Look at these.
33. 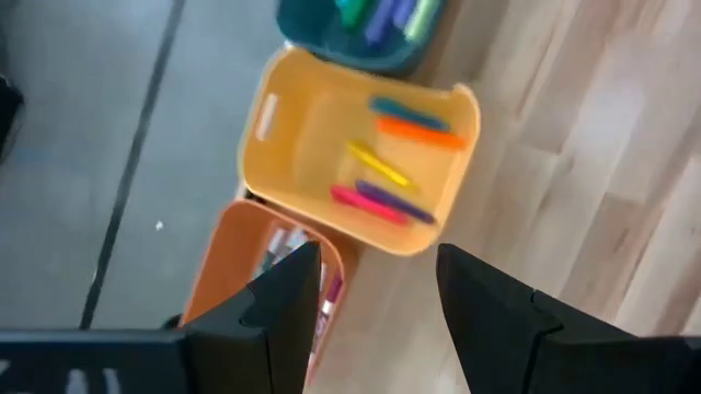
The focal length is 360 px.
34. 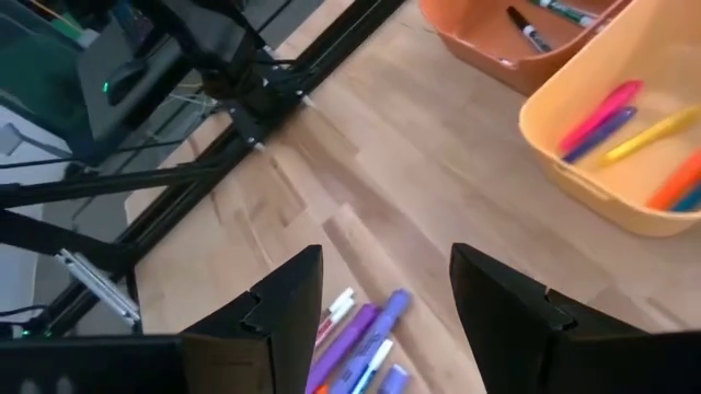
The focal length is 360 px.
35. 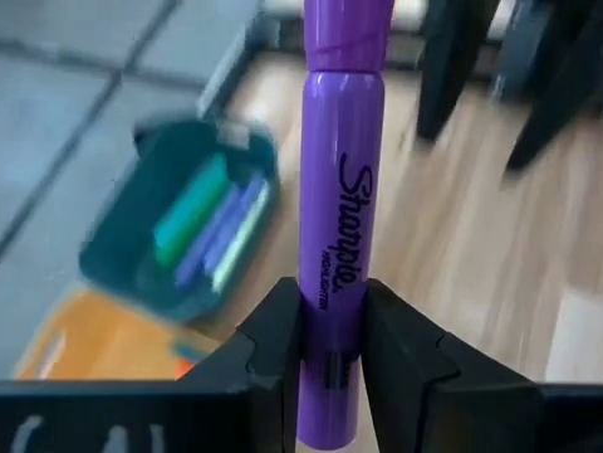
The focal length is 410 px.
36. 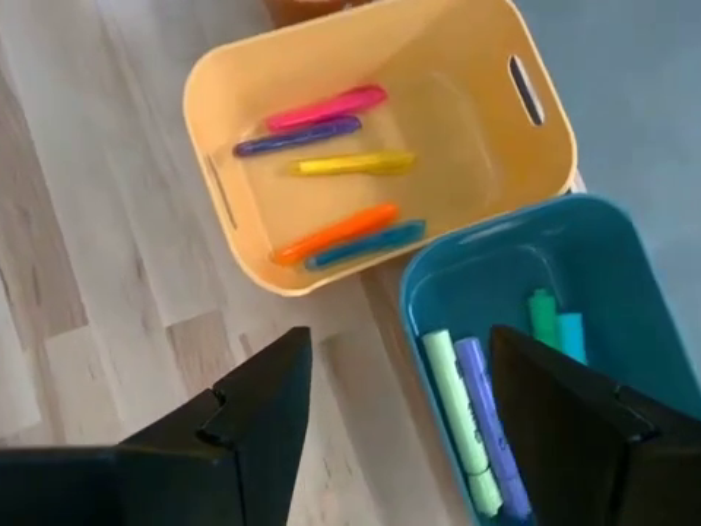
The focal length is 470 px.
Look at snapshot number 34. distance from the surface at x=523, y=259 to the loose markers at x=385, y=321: 139 mm
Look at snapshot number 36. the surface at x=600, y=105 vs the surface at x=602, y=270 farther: the surface at x=600, y=105
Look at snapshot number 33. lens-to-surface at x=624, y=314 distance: 297 mm
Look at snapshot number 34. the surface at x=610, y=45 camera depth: 298 mm
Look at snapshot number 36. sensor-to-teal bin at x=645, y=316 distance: 277 mm
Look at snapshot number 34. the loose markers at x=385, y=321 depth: 340 mm
